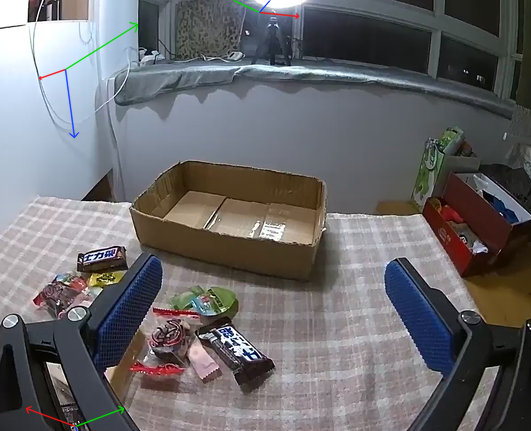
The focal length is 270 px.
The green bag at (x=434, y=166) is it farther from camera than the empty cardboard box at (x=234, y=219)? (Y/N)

Y

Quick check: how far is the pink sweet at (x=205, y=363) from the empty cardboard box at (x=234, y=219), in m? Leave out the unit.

0.241

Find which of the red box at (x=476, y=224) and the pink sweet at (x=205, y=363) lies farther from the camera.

red box

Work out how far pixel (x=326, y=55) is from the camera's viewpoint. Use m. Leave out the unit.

1.288

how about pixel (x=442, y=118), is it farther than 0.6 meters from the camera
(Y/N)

Y

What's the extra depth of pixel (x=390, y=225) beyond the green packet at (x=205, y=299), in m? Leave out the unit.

0.139

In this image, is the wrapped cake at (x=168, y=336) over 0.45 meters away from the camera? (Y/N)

N

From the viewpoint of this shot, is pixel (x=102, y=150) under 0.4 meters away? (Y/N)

N

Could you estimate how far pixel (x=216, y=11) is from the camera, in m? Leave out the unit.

1.083

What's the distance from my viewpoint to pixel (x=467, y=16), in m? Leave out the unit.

1.024

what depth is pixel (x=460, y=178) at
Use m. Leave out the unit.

0.690

